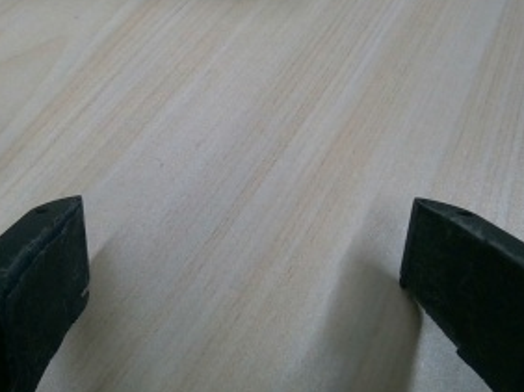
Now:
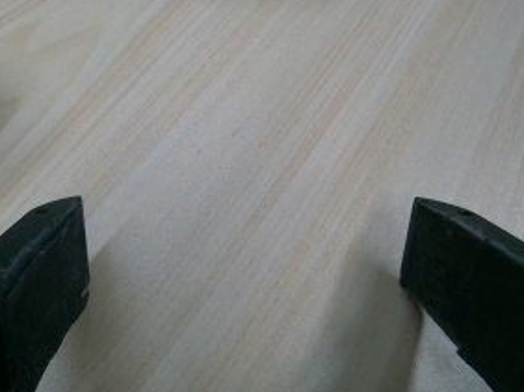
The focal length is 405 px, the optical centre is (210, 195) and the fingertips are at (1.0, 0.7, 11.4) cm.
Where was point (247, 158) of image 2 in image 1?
[210, 171]
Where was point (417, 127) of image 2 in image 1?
[382, 135]
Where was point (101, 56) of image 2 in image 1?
[64, 68]
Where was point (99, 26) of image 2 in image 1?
[63, 37]
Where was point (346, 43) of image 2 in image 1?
[313, 51]
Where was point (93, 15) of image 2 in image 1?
[57, 26]
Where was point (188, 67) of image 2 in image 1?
[153, 78]
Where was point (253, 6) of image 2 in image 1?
[220, 14]
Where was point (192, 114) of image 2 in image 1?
[155, 126]
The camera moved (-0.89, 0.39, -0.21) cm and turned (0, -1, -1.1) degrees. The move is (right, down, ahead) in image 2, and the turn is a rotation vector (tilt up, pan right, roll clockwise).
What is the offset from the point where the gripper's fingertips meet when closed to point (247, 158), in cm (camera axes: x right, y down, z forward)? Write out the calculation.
Match in image 1: (210, 171)
Lens distortion: small
With the camera's turn undone = (210, 171) rotated by (0, 1, 1.1) degrees = (218, 171)
Parallax in x = 218 - 247 = -29 px
Pixels from centre = 218 - 210 = 8 px
Depth = (focal length * move right - pixels from centre * move ahead) / parallax = (405 * (-0.89) - 8 * (-0.21)) / (-29) = (-360.45 - (-1.68)) / (-29) = -358.77 / (-29) = 12.4 cm
Right of the camera = (x - centre x) * depth / focal length = (247 - 210) * 12.4 / 405 = 1.1 cm
Down from the camera = (y - centre y) * depth / focal length = (158 - 195) * 12.4 / 405 = -1.1 cm
Offset = (right, down, depth) - fingertips = (1.1, -1.1, 12.4) - (1.0, 0.7, 11.4) = (0.1, -1.8, 1.0) cm
Between the fingers? maybe
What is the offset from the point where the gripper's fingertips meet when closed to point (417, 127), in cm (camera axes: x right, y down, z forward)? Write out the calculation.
Match in image 1: (382, 135)
Lens distortion: small
With the camera's turn undone = (382, 135) rotated by (0, 1, 1.1) degrees = (392, 138)
Parallax in x = 392 - 417 = -25 px
Pixels from centre = 392 - 210 = 182 px
Depth = (focal length * move right - pixels from centre * move ahead) / parallax = (405 * (-0.89) - 182 * (-0.21)) / (-25) = (-360.45 - (-38.22)) / (-25) = -322.23 / (-25) = 12.9 cm
Right of the camera = (x - centre x) * depth / focal length = (417 - 210) * 12.9 / 405 = 6.6 cm
Down from the camera = (y - centre y) * depth / focal length = (127 - 195) * 12.9 / 405 = -2.2 cm
Offset = (right, down, depth) - fingertips = (6.6, -2.2, 12.9) - (1.0, 0.7, 11.4) = (5.6, -2.9, 1.5) cm
Between the fingers? no
